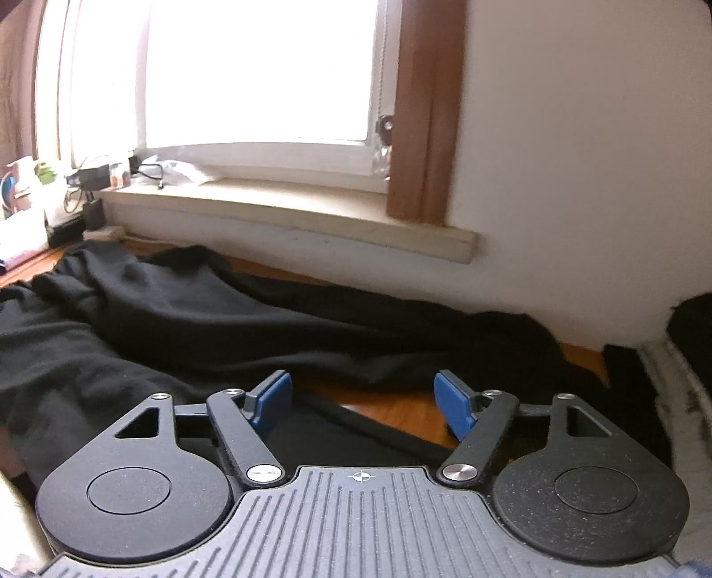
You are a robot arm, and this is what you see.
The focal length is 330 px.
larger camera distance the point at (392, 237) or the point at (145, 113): point at (145, 113)
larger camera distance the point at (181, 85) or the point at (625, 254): point at (181, 85)
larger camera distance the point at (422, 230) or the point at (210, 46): point at (210, 46)
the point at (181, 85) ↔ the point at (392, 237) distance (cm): 63
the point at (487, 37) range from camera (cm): 26
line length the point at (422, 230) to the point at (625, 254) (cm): 25
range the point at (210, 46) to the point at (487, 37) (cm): 58
